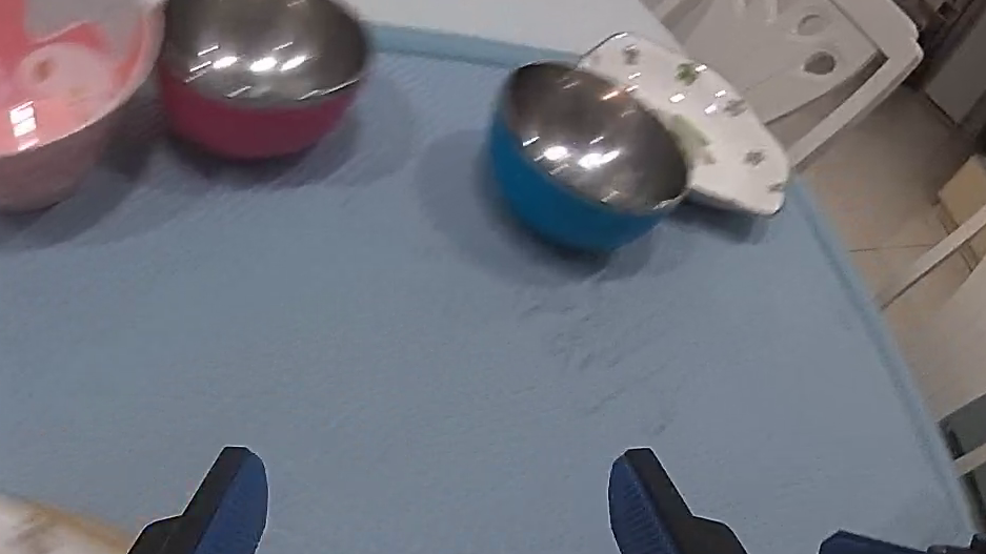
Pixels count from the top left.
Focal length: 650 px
To centre the pink bowl at (8, 95) in the frame, would a right or left pan of the camera help? -> left
If I pad the canvas so the pink bowl at (8, 95) ends up centred, which side needs no padding, right or left? -> right
